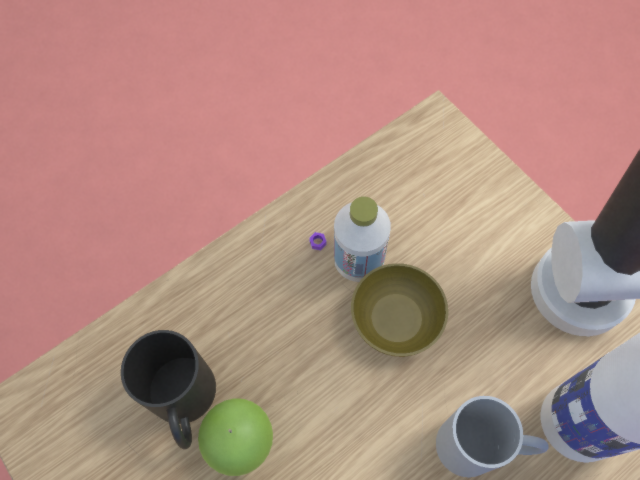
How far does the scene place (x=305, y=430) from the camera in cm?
73.2

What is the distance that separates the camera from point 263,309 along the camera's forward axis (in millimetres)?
792

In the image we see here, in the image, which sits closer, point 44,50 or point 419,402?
point 419,402

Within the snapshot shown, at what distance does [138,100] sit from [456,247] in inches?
51.10

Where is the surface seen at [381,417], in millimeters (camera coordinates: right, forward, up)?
(70, 737, -202)

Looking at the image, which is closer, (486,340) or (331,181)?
(486,340)

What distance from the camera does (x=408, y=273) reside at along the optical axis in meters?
0.779

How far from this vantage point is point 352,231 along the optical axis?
0.709m

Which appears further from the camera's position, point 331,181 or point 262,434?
point 331,181

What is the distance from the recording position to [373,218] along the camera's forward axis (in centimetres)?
68.9

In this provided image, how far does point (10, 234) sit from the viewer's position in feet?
5.499

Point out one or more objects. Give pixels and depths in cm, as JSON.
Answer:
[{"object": "bowl", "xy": [399, 309], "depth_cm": 78.5}, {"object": "bottle", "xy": [360, 238], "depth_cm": 71.0}]

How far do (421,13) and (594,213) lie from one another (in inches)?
31.06

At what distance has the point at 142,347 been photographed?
2.239 ft

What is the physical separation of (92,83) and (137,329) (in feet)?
4.259

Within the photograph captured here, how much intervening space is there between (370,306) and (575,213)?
1.082 m

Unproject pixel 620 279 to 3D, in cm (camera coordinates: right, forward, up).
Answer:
(30.8, 66.4, -4.0)

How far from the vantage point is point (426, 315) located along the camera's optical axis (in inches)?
30.58
